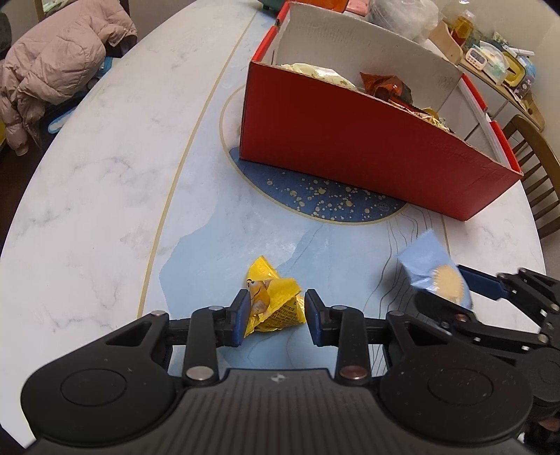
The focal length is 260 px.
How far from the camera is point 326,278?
20.9 centimetres

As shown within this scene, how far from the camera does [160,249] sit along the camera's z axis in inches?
7.69

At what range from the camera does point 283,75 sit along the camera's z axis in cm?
15.1

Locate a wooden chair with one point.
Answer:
(541, 163)

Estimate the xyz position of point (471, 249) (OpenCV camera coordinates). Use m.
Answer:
(0.235, 0.020, 0.252)

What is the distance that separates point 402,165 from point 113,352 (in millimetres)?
235

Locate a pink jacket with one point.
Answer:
[53,63]

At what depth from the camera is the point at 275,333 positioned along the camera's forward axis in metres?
0.18

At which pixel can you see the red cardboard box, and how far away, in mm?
(349, 147), 203 mm

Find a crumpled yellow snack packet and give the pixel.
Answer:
(271, 299)

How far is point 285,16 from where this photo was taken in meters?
0.22

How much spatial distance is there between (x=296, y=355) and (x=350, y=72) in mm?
366

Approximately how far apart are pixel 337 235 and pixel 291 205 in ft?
0.16

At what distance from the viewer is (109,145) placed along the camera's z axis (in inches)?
8.97

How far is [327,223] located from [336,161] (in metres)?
0.06

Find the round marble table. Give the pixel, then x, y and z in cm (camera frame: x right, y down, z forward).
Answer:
(105, 168), at (-17.2, -6.5, 21.6)

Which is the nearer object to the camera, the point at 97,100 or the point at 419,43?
the point at 97,100

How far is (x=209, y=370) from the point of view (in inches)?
2.44

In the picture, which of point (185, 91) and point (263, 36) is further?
point (263, 36)

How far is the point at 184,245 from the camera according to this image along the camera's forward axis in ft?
0.66

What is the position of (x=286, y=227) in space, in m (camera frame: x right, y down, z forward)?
(0.008, -0.005, 0.222)

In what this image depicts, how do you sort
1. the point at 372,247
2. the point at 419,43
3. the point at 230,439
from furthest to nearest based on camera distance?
the point at 419,43
the point at 372,247
the point at 230,439
